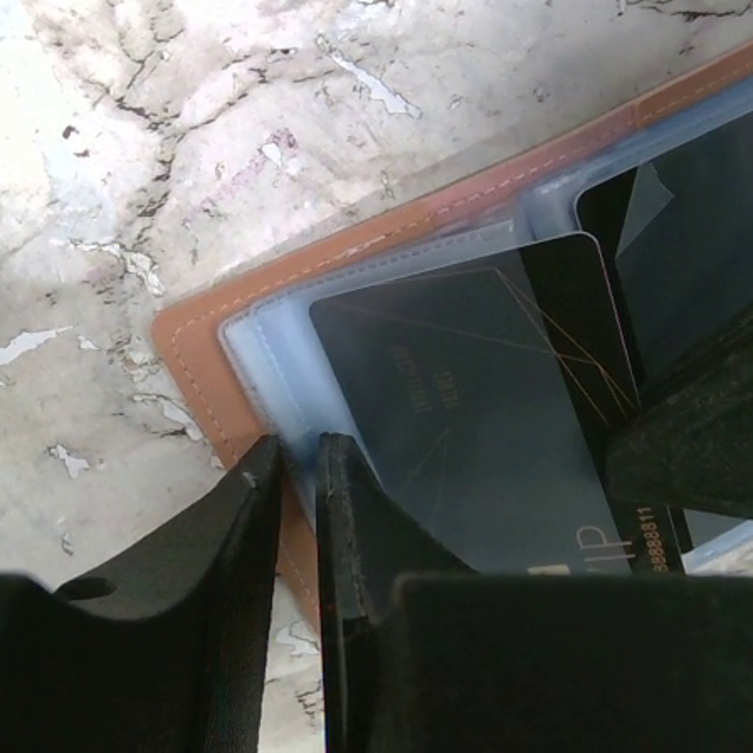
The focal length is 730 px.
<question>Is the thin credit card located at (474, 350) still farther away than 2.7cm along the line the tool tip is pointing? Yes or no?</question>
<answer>No</answer>
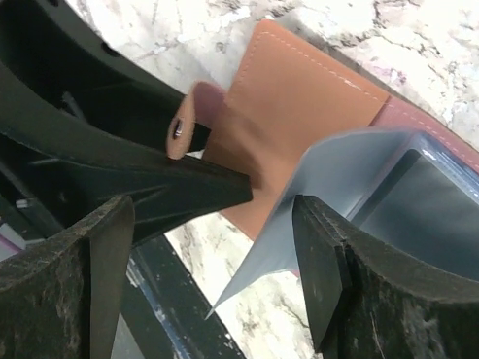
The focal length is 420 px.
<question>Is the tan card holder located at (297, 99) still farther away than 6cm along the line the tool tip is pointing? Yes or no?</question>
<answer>No</answer>
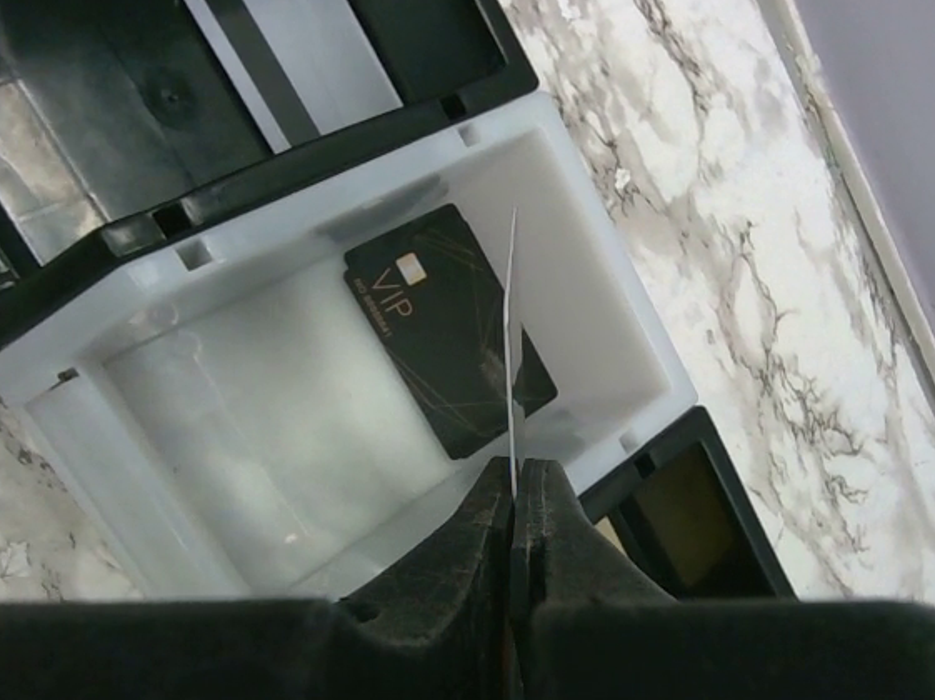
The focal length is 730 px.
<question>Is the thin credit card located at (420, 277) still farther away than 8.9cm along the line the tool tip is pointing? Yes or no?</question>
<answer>Yes</answer>
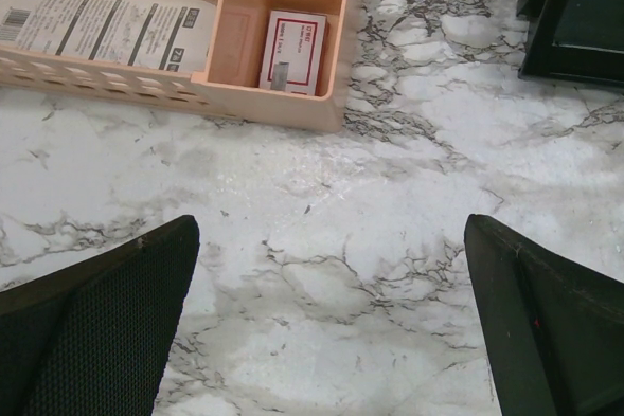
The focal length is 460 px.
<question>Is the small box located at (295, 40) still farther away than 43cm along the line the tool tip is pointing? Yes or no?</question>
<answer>No</answer>
